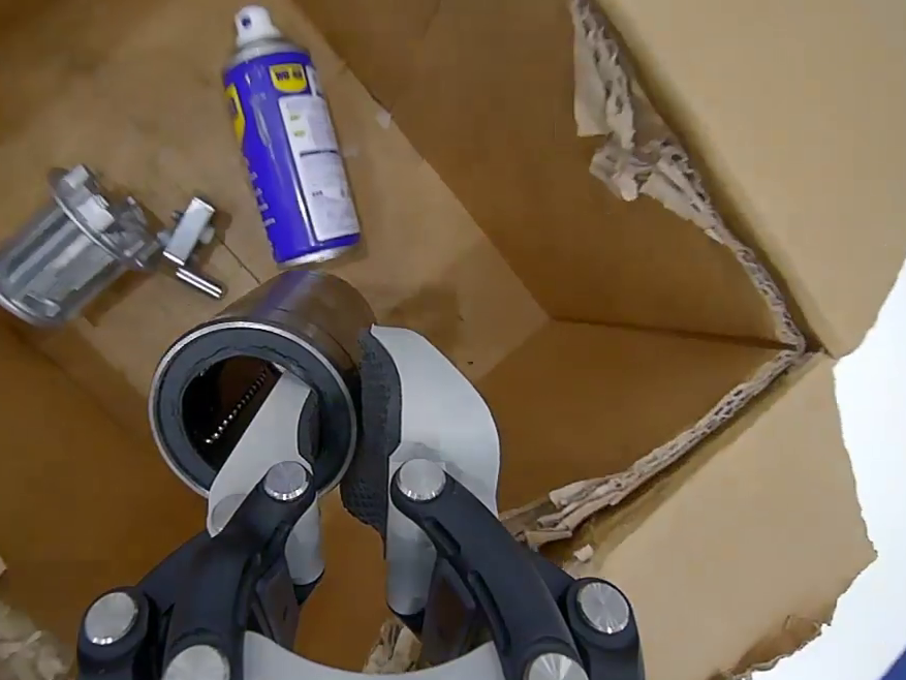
- Width of the blue spray can at (291, 147) please.
- 44mm.
